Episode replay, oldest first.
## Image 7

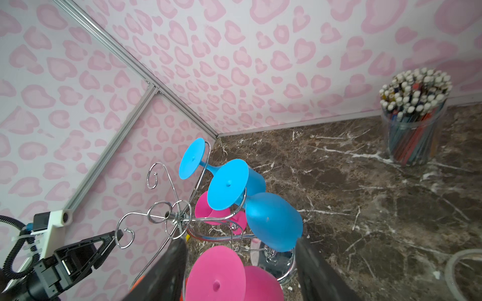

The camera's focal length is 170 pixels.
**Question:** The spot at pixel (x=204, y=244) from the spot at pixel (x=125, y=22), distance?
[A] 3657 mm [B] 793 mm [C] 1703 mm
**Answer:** B

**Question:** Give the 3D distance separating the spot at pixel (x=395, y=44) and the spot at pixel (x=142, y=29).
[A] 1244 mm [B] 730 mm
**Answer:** B

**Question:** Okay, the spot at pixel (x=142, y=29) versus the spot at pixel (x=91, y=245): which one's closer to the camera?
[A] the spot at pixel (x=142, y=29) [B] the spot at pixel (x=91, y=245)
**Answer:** B

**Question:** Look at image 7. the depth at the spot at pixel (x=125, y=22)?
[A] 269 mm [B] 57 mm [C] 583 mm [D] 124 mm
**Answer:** C

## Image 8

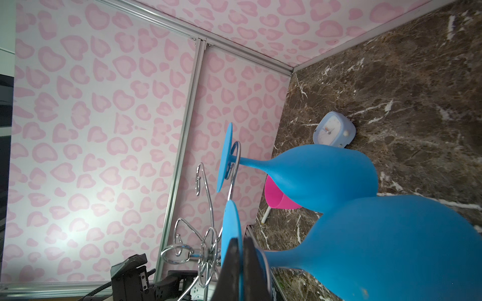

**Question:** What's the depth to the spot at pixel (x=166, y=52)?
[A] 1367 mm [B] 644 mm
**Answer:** B

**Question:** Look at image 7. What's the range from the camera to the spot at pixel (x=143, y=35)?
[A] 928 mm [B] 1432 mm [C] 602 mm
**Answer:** C

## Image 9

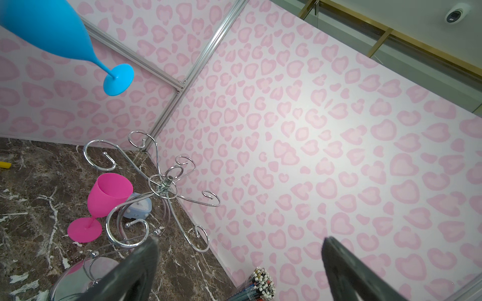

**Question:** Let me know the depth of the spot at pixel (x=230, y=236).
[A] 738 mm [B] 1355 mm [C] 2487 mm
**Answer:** A

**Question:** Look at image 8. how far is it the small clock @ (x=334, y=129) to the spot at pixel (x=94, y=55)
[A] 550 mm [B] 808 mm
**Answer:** B

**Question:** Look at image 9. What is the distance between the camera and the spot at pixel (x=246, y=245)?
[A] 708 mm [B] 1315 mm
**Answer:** A

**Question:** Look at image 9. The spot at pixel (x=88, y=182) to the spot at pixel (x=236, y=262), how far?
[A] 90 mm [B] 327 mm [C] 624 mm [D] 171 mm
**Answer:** C

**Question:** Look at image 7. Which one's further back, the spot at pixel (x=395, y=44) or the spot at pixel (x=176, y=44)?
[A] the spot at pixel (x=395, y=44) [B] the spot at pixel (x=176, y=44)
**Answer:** B

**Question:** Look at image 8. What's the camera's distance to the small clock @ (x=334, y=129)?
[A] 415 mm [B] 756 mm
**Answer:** A

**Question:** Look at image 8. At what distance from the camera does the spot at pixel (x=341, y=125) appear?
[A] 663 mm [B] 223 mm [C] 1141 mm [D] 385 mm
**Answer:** D

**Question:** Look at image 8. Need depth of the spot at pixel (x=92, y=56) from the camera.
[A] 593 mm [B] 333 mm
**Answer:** A

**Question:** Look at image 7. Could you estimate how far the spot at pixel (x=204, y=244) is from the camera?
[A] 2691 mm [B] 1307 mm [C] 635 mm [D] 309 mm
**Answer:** C

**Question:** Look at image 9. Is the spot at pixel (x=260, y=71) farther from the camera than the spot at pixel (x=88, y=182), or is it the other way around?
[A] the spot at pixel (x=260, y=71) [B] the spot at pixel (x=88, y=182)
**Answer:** A

